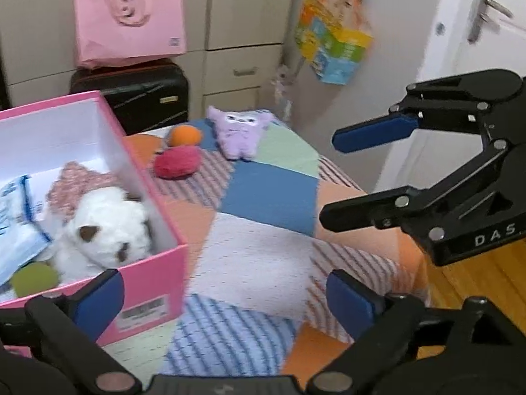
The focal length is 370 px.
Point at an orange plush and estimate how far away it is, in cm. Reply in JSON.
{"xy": [182, 135], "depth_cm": 52.7}
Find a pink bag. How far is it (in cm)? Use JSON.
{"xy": [130, 19], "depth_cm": 95.2}
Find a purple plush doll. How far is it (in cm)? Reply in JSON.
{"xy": [237, 131], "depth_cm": 54.2}
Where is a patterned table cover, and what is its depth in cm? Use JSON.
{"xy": [262, 254], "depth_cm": 41.4}
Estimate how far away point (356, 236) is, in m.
0.447
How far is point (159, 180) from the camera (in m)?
0.495
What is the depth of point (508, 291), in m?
1.105
